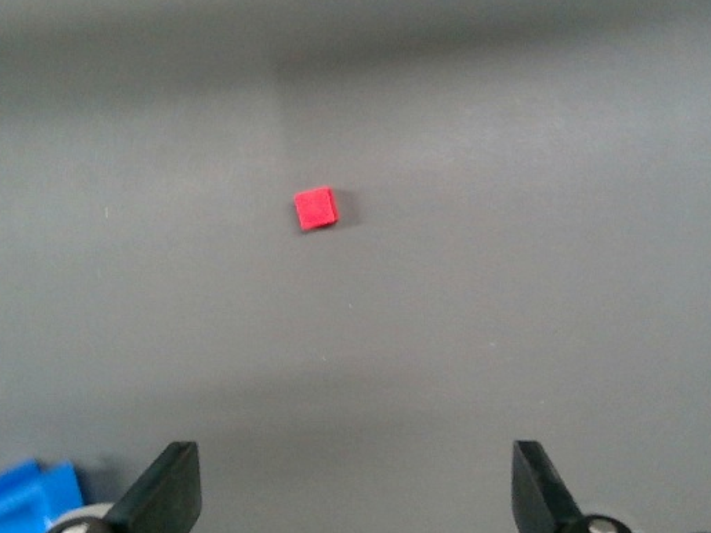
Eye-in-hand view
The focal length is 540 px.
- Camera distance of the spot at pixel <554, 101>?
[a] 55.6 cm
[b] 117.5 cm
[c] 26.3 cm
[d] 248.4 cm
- [a] 55.6 cm
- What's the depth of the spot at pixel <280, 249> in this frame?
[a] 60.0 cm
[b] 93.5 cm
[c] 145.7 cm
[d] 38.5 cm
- [a] 60.0 cm
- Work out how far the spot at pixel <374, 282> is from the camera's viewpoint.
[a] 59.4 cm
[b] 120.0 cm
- [a] 59.4 cm
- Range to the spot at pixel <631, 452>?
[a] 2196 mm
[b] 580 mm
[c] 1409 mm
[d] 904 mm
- [b] 580 mm
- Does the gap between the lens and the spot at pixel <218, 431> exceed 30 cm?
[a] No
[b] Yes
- [b] Yes
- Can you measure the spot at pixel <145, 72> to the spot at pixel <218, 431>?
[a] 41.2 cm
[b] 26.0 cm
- [a] 41.2 cm
